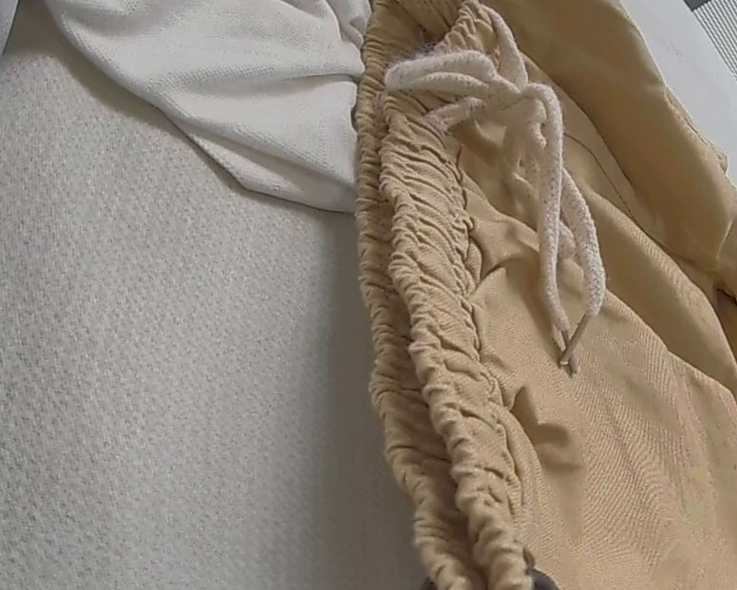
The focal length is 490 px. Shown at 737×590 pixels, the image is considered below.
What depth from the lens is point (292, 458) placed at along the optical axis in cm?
10.1

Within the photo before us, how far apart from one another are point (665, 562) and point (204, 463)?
0.571 feet

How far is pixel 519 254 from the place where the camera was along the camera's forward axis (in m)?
0.14

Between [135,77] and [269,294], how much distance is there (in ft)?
0.19

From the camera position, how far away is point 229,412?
0.10m

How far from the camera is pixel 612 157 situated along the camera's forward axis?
0.20 meters

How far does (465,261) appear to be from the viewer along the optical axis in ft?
0.40

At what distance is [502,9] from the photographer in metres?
0.16

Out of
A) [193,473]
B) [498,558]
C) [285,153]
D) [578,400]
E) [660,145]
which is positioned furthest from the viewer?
[660,145]

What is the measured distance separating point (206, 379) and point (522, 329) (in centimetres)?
8.8

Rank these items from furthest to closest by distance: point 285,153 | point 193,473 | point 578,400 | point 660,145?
point 660,145 → point 578,400 → point 285,153 → point 193,473

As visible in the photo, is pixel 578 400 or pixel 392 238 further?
pixel 578 400

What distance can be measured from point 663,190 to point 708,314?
0.07 meters

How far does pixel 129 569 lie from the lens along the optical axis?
0.246ft

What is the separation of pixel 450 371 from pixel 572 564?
89 mm

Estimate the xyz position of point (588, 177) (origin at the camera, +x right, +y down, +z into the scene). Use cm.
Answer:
(8.7, -4.9, 18.2)

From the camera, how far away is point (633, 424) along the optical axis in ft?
0.55

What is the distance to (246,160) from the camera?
11.6 cm

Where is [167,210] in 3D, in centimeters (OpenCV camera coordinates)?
(-4.3, -1.8, 10.4)

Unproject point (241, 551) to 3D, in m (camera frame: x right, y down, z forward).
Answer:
(-0.026, 0.048, 0.087)

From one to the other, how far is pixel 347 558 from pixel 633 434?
0.13m

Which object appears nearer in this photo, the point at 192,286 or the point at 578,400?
the point at 192,286

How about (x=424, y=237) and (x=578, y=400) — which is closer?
(x=424, y=237)
